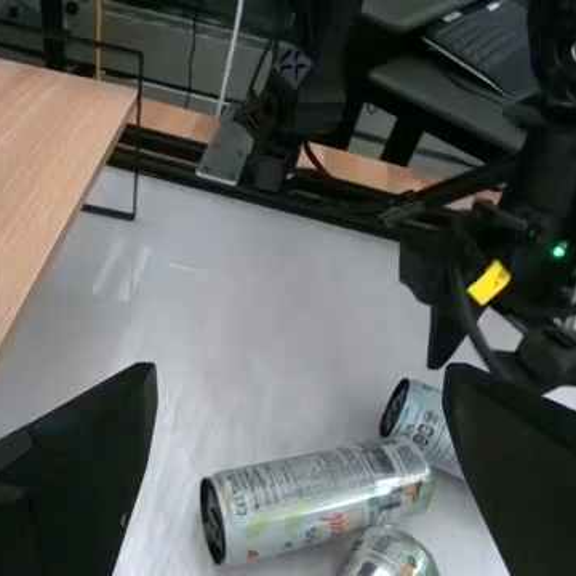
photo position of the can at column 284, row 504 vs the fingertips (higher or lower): Lower.
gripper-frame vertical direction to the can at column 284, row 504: Down.
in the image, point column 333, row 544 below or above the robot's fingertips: Below.
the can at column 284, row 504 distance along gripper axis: 156 mm.
